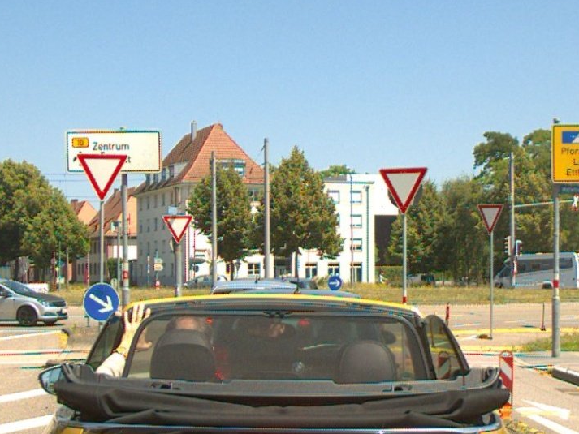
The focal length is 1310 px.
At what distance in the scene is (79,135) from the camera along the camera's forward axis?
25359 mm

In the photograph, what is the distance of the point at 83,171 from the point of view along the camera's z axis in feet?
83.1

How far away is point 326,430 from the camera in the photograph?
3.60 meters

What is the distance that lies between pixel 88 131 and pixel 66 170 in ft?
3.37

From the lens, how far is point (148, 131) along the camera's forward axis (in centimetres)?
2558

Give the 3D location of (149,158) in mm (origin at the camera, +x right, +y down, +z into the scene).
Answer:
(-2739, -1079, 25580)

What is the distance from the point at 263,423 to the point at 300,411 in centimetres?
11

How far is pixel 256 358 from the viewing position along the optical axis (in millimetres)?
4590

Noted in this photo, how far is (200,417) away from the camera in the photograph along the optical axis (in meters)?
3.63

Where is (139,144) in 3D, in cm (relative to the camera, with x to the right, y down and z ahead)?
(-291, -134, 2554)

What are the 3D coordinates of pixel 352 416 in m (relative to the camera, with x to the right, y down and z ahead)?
(0.17, 0.53, 3.62)

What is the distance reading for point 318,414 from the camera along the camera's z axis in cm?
371

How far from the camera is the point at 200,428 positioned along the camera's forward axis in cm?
358

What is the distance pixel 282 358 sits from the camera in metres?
4.60
